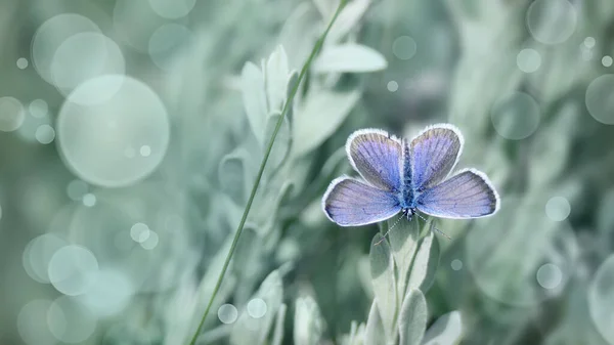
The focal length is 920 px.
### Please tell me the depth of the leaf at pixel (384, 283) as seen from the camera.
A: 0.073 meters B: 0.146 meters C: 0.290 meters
B

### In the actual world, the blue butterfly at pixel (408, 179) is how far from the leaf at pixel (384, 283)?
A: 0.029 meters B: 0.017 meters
B

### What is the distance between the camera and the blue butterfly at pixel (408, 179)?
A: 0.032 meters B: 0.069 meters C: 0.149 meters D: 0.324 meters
C

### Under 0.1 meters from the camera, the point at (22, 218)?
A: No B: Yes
A

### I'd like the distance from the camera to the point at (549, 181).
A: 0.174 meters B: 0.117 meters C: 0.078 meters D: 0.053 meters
A

